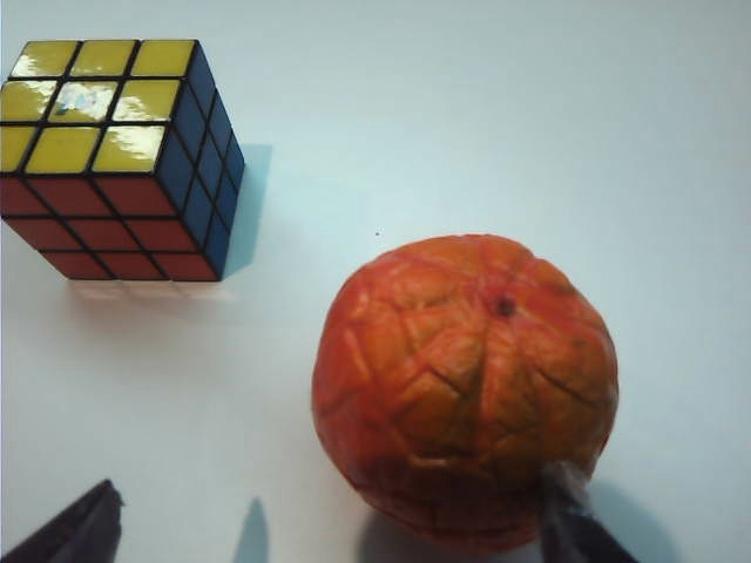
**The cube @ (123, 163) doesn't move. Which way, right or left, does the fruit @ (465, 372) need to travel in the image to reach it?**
left

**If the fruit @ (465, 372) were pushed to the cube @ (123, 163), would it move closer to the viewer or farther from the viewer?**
farther

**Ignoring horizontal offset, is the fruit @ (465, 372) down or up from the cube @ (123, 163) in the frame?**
down

